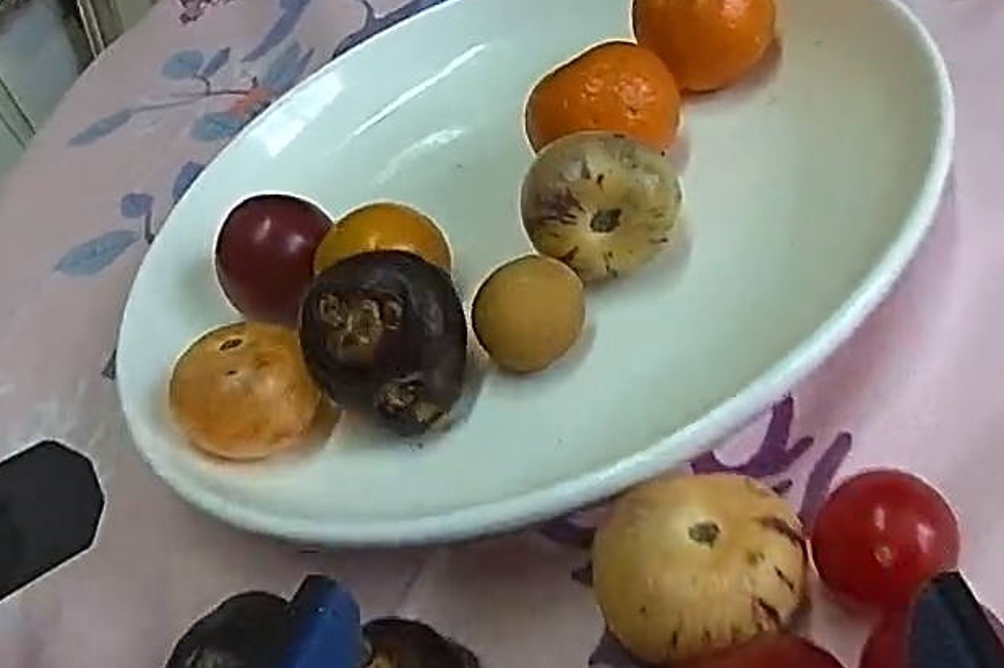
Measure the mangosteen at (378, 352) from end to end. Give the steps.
Actual size ≈ 4.1 cm
Endpoints: (352, 407), (423, 260)
Size in the image = √((423 - 352)² + (407 - 260)²) = 163 px
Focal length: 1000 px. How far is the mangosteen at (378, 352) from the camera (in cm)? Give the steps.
Depth = focal length · actual size / size in the image = 1000 · 4.1 / 163 = 25.2 cm
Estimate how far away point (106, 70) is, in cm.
56.2
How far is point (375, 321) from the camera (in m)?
0.238
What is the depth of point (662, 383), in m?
0.242
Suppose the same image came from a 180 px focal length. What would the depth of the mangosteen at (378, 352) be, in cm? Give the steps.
Depth = focal length · actual size / size in the image = 180 · 4.1 / 163 = 4.5 cm
